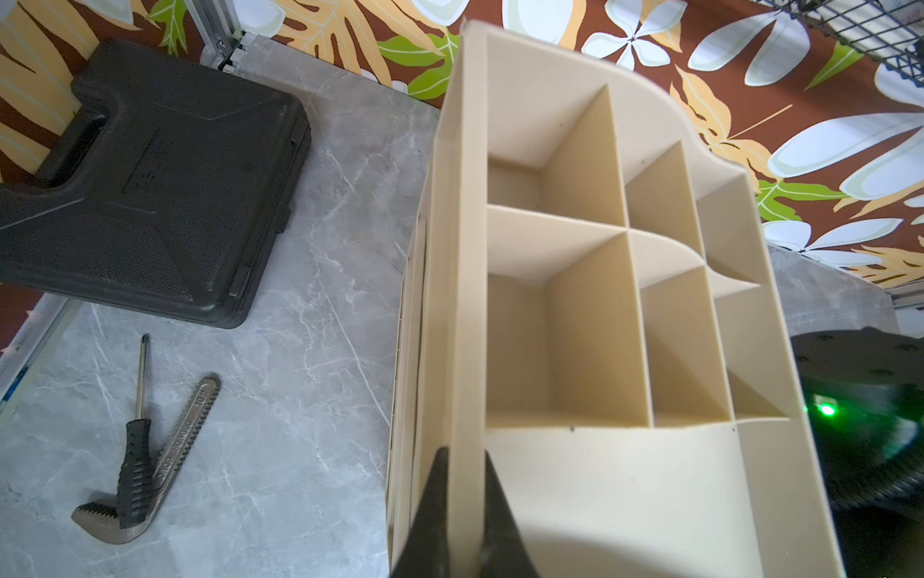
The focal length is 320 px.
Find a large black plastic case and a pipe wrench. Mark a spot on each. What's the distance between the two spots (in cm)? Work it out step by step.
Large black plastic case: pixel (149, 184), depth ≈ 28.0 cm
Pipe wrench: pixel (170, 451), depth ≈ 27.7 cm
Difference across the image ≈ 21.5 cm
Depth difference = 28.0 − 27.7 = 0.3 cm
Distance = √(difference across the image² + depth difference²) = √(21.5² + 0.3²) = 21.5 cm
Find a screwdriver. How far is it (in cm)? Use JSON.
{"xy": [134, 440], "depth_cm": 26.5}
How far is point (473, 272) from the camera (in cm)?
8.3
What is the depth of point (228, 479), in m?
0.29
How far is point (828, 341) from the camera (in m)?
0.15
